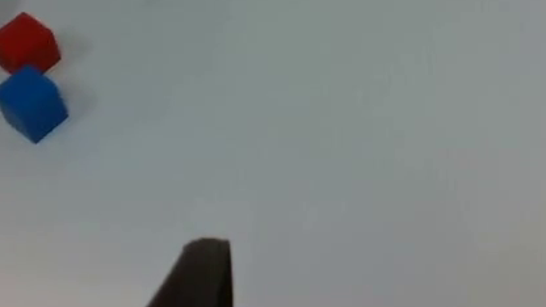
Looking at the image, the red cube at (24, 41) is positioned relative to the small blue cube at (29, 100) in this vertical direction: up.
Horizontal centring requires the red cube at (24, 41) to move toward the right.
